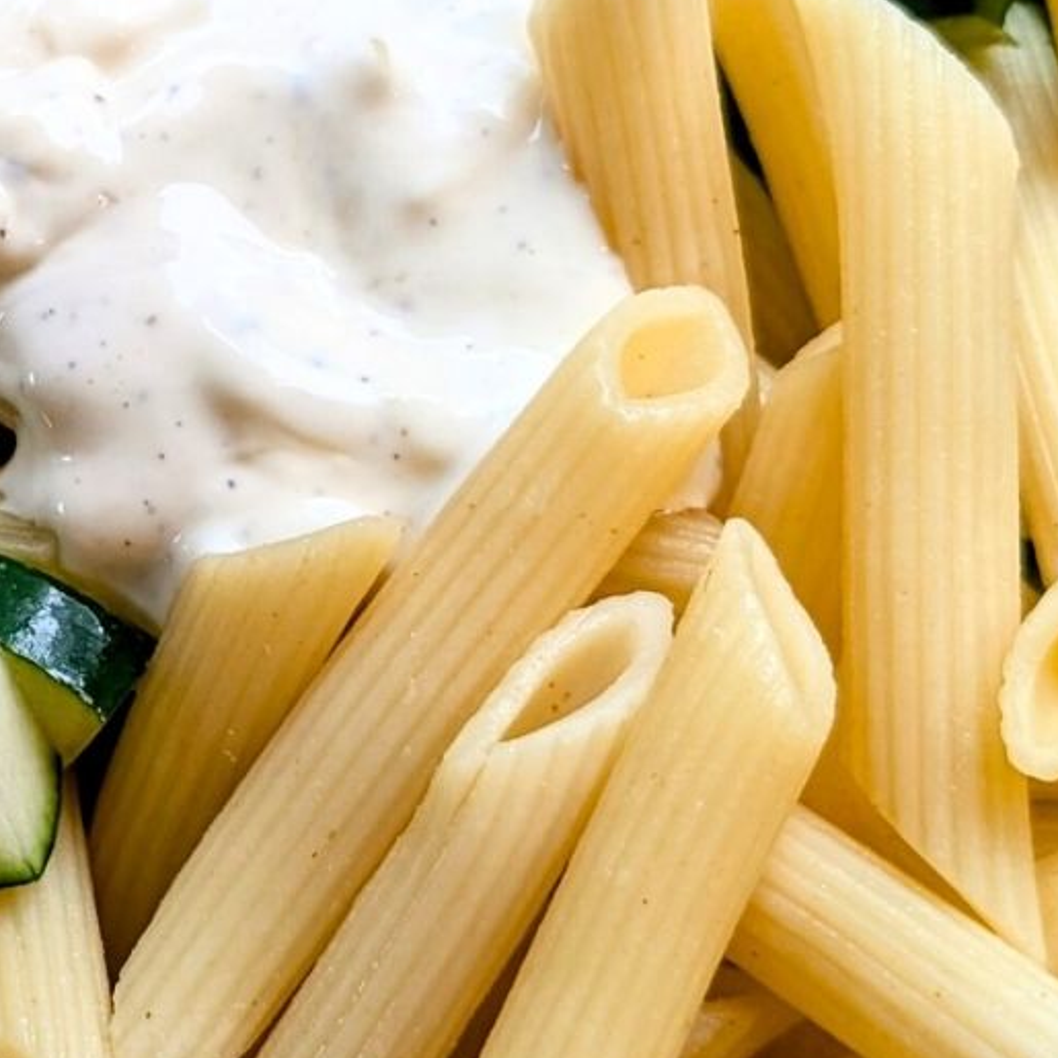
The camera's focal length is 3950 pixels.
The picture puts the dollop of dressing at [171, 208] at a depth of 0.23 m.
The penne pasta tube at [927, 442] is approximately 0.01 m in width.
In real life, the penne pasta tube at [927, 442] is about 0.05 m long.
